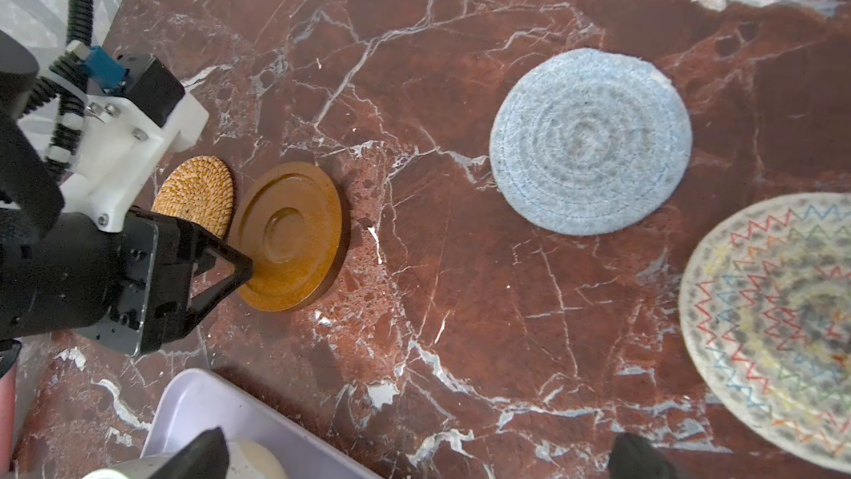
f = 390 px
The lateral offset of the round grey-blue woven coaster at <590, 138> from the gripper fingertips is 10 centimeters right.
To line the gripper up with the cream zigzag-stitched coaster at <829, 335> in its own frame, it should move 18 centimeters right and 2 centimeters down.
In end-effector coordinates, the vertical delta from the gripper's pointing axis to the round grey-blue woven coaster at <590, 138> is 3 centimeters up.
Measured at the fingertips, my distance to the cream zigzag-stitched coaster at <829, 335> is 19 centimeters.
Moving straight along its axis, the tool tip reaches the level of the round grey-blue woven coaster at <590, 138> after 16 centimeters.
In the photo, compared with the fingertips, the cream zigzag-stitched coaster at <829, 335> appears higher.
